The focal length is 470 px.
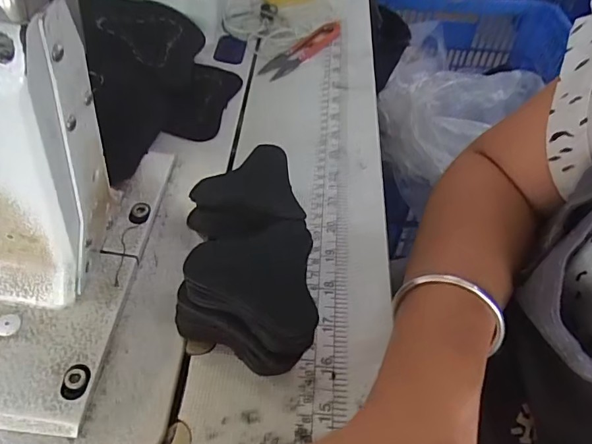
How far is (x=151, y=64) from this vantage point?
36.8 cm

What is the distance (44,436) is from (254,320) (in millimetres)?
111

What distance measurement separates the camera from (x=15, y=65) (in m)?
0.161

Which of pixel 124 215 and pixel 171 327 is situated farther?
pixel 124 215

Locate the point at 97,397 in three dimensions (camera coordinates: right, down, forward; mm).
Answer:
(-99, 88, 233)

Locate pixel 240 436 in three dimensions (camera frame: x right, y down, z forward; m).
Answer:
(-0.028, 0.107, 0.232)

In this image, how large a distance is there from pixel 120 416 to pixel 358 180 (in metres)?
0.230

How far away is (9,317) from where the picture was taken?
0.240m

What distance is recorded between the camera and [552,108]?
0.267 m

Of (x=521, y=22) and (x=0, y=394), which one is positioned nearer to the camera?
(x=0, y=394)

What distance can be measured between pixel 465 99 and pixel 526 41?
0.675 meters

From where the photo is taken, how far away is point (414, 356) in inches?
8.80

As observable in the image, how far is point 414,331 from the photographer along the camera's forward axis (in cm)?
23.5

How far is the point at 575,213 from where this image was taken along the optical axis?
0.230m

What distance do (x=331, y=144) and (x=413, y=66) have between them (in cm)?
88.4

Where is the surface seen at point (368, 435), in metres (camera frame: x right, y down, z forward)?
(0.029, 0.084, 0.185)

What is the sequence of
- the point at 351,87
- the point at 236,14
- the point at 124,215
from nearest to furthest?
the point at 124,215
the point at 351,87
the point at 236,14

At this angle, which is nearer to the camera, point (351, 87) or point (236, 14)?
point (351, 87)

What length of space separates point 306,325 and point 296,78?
12.17 inches

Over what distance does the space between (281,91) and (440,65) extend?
92.6 centimetres

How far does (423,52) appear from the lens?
118.7cm

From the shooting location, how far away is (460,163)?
32.3 centimetres

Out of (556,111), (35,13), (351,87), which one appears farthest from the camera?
(351,87)
